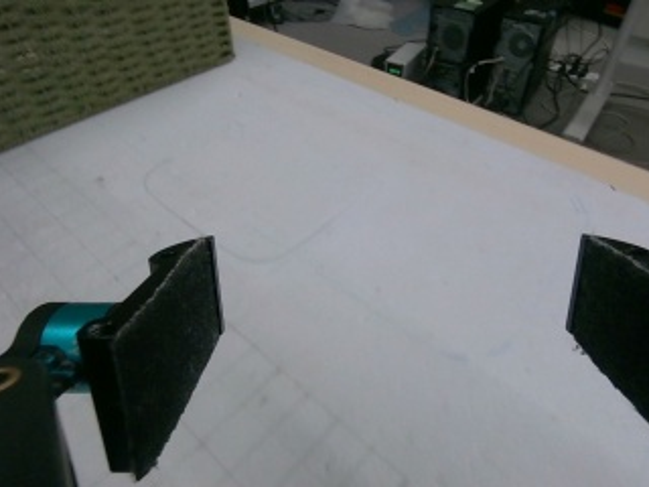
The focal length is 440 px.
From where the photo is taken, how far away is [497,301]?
244 millimetres

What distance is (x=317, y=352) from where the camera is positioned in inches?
8.96

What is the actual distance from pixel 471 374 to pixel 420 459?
50 millimetres

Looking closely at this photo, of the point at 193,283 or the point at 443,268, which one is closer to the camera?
the point at 193,283

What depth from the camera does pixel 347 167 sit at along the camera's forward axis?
0.338m

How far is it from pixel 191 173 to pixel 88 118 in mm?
137

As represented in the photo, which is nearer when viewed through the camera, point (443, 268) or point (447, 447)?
point (447, 447)

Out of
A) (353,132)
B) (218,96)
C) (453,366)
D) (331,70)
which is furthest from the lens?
(331,70)

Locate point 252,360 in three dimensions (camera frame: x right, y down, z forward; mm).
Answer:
(-36, 59, 225)

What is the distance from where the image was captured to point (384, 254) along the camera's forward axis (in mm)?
273

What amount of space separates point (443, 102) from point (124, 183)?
0.298 metres

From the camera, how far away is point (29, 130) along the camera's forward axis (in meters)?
0.370

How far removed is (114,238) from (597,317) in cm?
27.9

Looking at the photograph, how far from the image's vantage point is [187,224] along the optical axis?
0.298m

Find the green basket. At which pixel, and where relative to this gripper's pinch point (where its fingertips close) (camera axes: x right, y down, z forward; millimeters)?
(71, 70), offset (-222, -149, 261)

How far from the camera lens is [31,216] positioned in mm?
310

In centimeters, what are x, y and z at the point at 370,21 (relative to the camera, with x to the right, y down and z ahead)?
(24.8, -119.5, 235.1)

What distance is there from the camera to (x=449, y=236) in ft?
0.927
